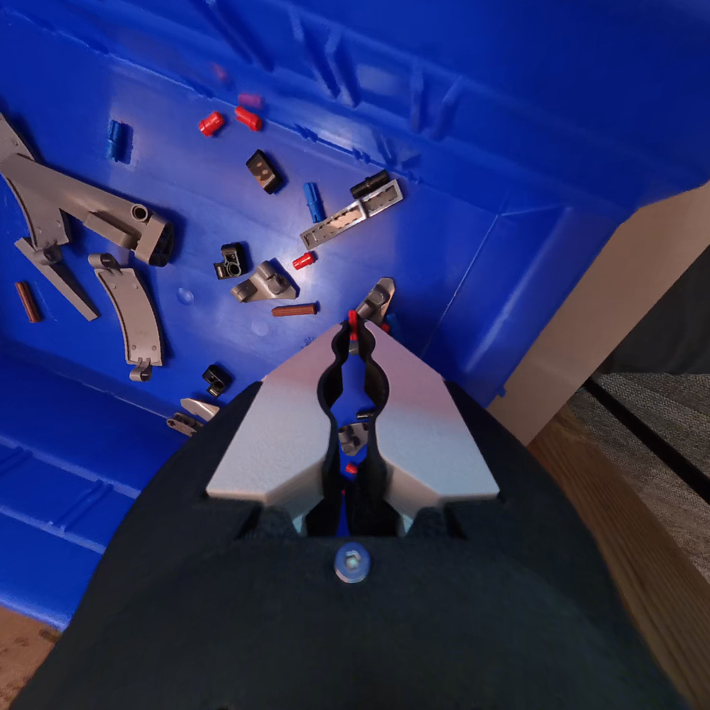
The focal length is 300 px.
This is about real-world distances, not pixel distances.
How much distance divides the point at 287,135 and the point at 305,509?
139 mm

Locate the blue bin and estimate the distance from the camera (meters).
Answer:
(480,269), 0.121 meters

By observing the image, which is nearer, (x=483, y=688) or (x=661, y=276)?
(x=483, y=688)

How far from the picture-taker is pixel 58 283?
0.540ft

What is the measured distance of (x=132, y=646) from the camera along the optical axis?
0.133 ft

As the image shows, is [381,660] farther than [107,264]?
No

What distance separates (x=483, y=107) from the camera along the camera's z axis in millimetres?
55

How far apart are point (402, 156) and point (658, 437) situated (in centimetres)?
72.4

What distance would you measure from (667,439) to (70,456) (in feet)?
4.64

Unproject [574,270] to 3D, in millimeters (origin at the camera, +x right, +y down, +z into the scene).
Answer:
(62, -24, 84)

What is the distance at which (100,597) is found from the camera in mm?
48

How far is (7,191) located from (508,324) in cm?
24.9

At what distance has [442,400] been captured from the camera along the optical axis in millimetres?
88

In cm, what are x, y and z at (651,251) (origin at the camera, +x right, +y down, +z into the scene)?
(12.1, -4.2, 12.2)

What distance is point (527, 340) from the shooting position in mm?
95

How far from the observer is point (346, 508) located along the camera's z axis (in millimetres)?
190

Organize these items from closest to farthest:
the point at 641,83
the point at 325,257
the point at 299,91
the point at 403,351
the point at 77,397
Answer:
the point at 641,83 → the point at 299,91 → the point at 403,351 → the point at 325,257 → the point at 77,397

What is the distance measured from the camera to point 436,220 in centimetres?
12.7

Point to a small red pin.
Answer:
[352, 324]
